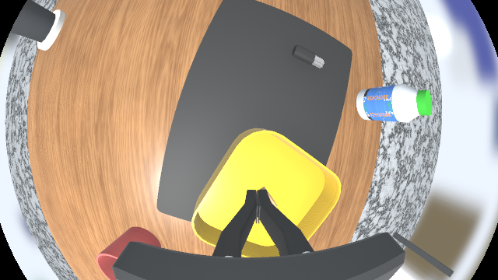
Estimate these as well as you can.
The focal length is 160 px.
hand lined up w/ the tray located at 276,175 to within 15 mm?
no
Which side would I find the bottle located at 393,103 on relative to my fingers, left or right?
right
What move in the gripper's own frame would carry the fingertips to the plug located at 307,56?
66 mm right; 143 mm up; 66 mm forward
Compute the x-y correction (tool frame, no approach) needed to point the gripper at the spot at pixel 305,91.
66 mm right; 99 mm up
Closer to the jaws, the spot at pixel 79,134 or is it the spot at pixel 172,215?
the spot at pixel 172,215
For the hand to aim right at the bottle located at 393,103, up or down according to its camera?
up
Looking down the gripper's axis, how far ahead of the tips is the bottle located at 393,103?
19 mm
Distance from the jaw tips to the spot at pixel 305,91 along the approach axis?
75 mm
